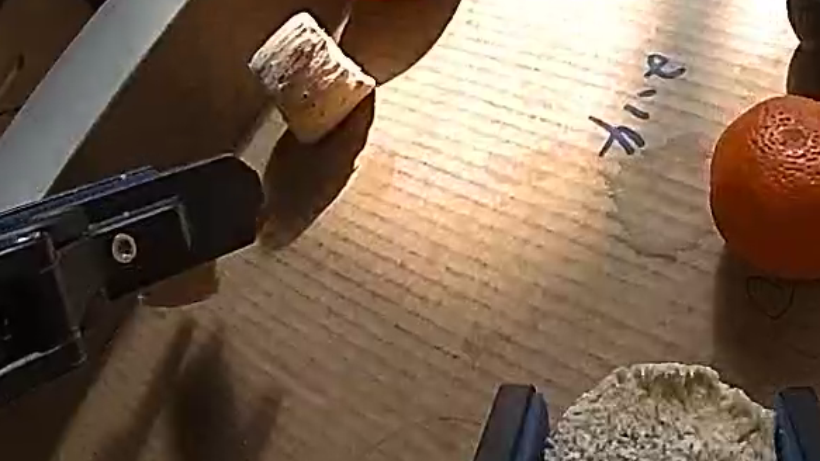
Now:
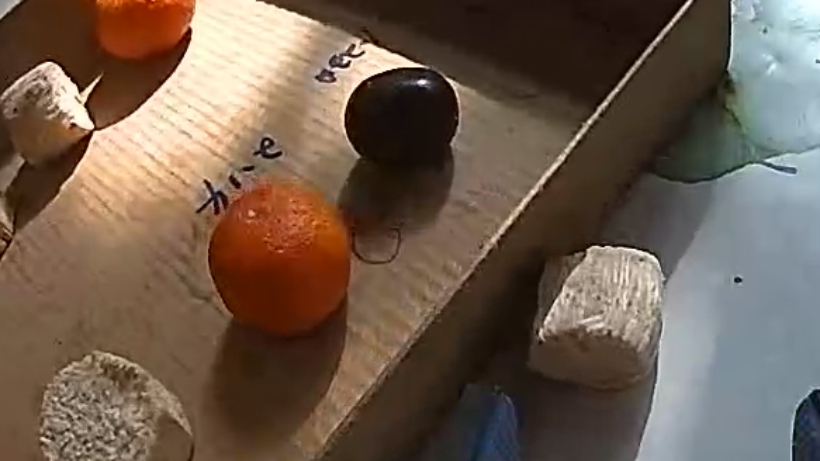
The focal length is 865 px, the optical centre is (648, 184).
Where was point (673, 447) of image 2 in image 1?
out of view
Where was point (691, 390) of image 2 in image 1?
out of view
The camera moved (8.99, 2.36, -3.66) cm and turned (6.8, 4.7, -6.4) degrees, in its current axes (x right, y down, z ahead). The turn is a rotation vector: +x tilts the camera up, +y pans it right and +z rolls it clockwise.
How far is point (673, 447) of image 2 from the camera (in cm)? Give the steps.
Match in image 1: out of view, so can't triangulate
Depth ~ 15.8 cm
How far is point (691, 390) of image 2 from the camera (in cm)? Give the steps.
Match in image 1: out of view, so can't triangulate
Depth ~ 16.4 cm
